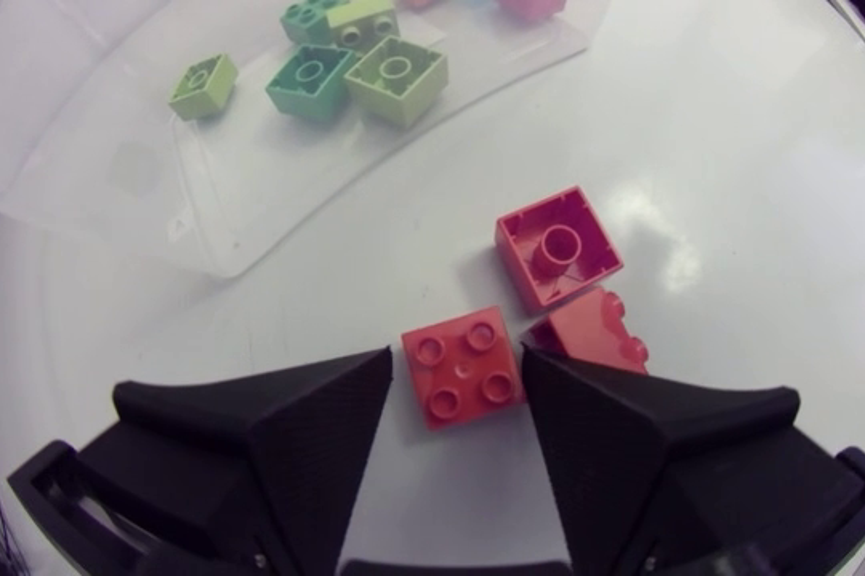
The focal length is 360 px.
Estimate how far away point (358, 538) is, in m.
0.104
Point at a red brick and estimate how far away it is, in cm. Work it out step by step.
Location: (458, 372)
Endpoints: (414, 384), (513, 353)
Apparent size = √((513 - 414)² + (384 - 353)²) = 104 px
Real size ≈ 3.1 cm
Depth = focal length · real size / apparent size = 360 · 3.1 / 104 = 10.7 cm
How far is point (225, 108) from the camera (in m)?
0.165
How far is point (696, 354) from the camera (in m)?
0.119
